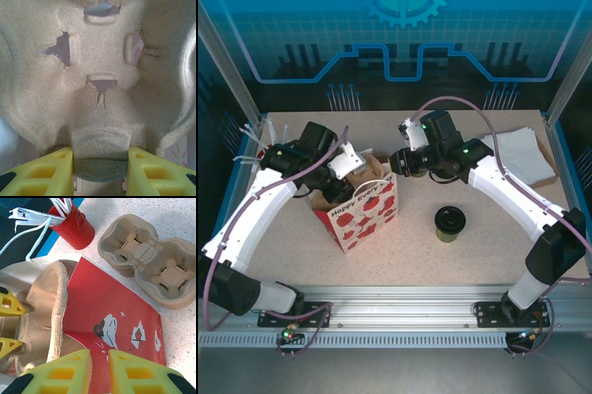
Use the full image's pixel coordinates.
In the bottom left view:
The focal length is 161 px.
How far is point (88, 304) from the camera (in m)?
0.133
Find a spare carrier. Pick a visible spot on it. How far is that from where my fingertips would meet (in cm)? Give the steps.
Where the fingertips would meet: pixel (99, 356), depth ≈ 9.3 cm
Spare carrier: pixel (157, 271), depth ≈ 30.0 cm
Ahead = object depth − fingertip depth = 30.0 − 9.3 = 20.7 cm
Right of the fingertips ≈ 11.3 cm
Down from the fingertips ≈ -8.3 cm
Distance = √(ahead² + right² + down²) = √(20.7² + 11.3² + (-8.3)²) = 25.0 cm
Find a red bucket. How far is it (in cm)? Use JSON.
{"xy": [72, 227], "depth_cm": 42.7}
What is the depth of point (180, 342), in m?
0.295
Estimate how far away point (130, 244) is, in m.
0.349
